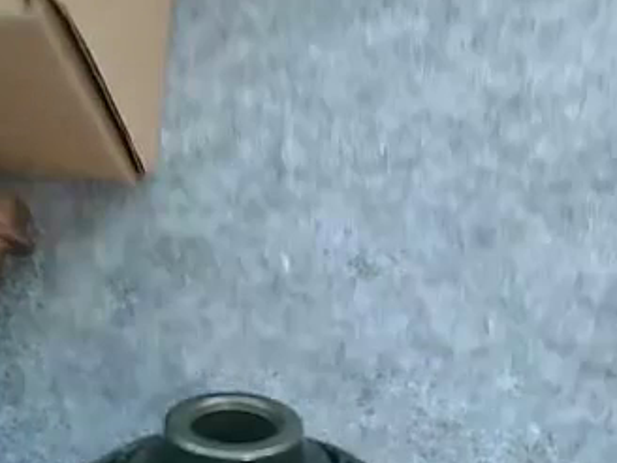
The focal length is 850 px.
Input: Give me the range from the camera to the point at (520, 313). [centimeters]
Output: 18 cm
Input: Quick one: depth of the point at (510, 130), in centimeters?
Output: 19 cm
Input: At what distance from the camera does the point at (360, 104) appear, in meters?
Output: 0.20 m
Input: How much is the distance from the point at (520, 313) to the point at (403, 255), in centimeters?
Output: 3 cm
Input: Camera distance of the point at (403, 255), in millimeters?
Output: 183 mm
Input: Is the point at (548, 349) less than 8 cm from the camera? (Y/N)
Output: N
